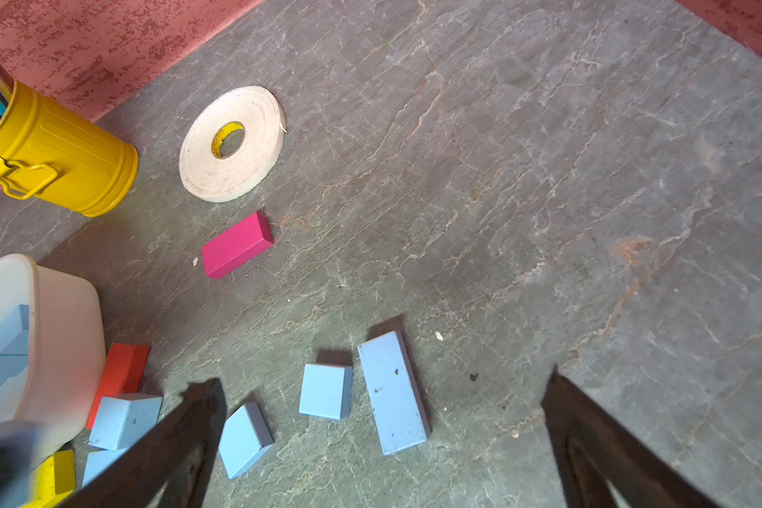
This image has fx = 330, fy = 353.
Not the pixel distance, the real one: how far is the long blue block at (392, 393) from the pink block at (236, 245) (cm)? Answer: 17.1
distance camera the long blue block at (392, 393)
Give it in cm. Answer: 20.3
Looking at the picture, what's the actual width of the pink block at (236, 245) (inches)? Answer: 1.3
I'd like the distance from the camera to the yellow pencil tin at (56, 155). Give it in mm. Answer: 310
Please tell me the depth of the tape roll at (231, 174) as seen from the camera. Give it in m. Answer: 0.318
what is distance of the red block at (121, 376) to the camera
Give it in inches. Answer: 10.7
